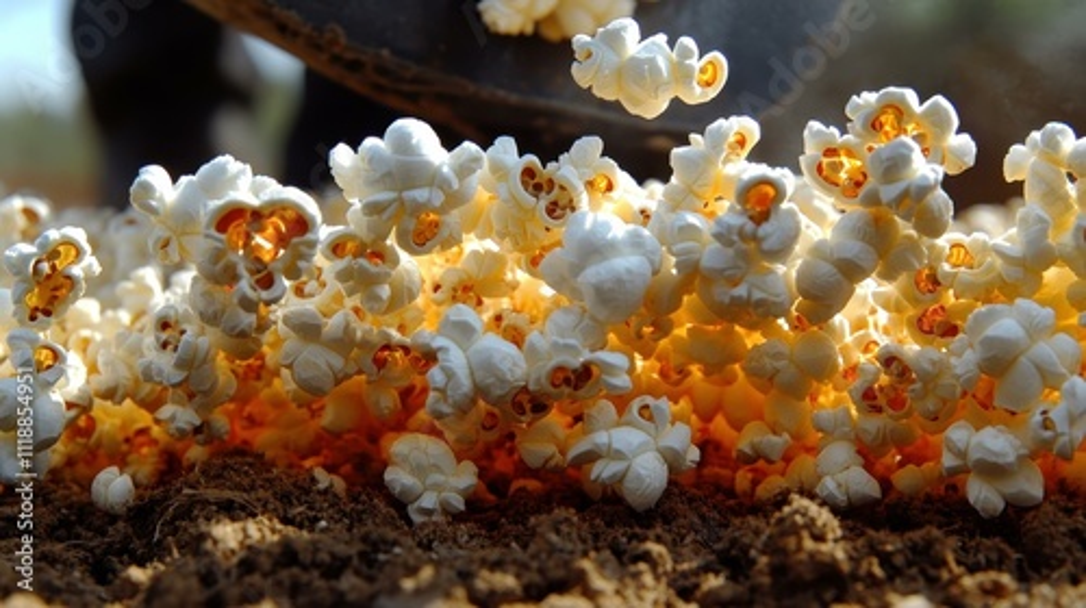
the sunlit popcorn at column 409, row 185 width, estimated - 0.03m.
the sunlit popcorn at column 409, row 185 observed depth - 0.43m.
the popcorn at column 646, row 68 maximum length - 0.03m.
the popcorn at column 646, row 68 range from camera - 0.45m.
